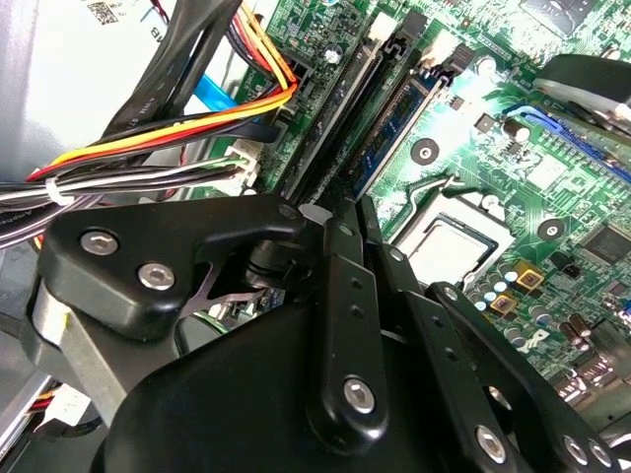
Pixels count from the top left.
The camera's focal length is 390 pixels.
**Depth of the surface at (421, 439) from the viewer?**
7.1 centimetres

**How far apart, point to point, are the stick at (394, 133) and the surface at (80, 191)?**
10.9 centimetres

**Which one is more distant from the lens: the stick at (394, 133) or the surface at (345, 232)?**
The stick at (394, 133)

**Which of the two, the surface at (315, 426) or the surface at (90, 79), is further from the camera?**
The surface at (90, 79)

